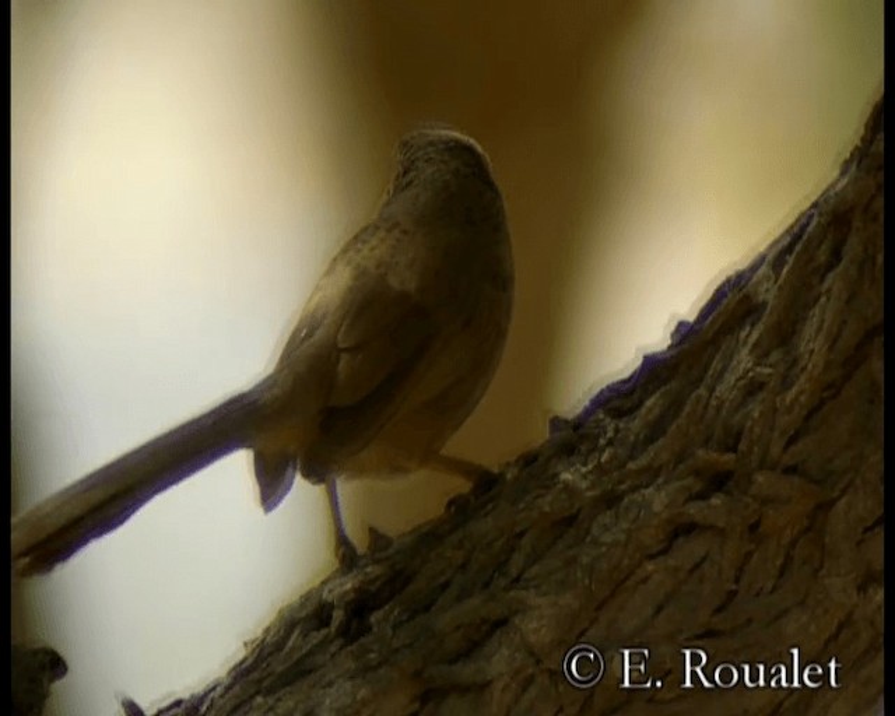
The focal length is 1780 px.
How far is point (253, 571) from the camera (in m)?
0.632
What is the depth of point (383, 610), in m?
0.620
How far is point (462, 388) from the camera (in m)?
0.627
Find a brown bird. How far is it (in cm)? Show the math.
Position in the image: (343, 364)
Opposite edges: (20, 574), (506, 230)
Apparent size = sqrt((506 - 20)^2 + (574 - 230)^2) = 595 px
Actual size ≈ 21.0 cm
Distance from the camera = focal length * actual size / apparent size = 1780 * 21.0 / 595 = 62.8 cm
